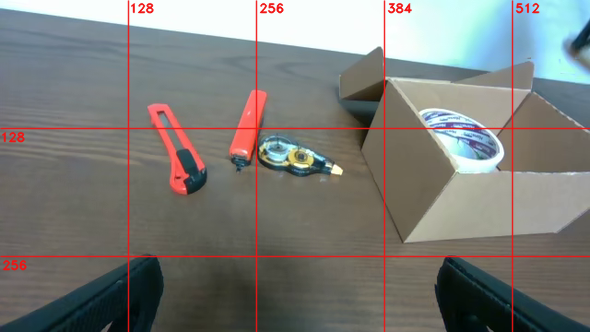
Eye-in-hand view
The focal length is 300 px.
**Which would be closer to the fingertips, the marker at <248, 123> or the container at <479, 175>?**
It's the container that's closer.

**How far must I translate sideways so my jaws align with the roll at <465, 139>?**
That's 6.9 inches right.

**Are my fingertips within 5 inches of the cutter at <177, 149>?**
no

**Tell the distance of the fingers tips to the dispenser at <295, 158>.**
It's 9.3 inches.

